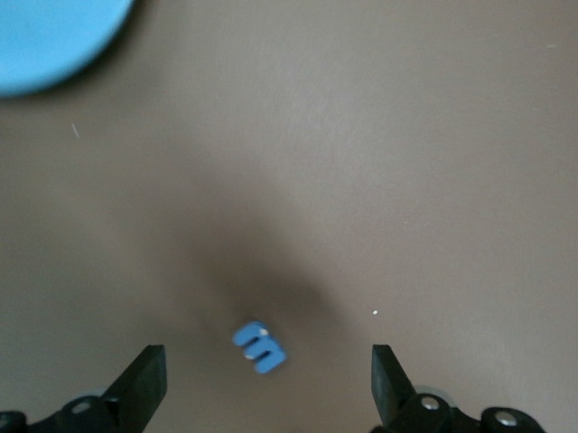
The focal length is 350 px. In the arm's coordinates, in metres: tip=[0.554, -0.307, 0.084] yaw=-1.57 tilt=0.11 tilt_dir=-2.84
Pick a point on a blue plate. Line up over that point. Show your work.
Blue plate: at (51, 38)
Going straight down, the gripper lands at: (273, 282)
Error right in the image ≈ -0.131 m
Error up in the image ≈ 0.165 m
Image right, in the arm's axes = (cos(yaw), sin(yaw)) = (cos(-1.57), sin(-1.57)) = (0.001, -1.000)
Image up, in the arm's axes = (-sin(yaw), cos(yaw)) = (1.000, 0.001)
Move = error right × image right + error up × image up = -0.131 × (0.001, -1.000) + 0.165 × (1.000, 0.001) = (0.165, 0.131) m
Target = tip + move = (0.554, -0.307) + (0.165, 0.131) = (0.719, -0.176) m
Length of the move = √(0.165² + 0.131²) = 0.211 m
Lined up before moving (within 0.02 m)? 0.211 ≥ 0.02, so no
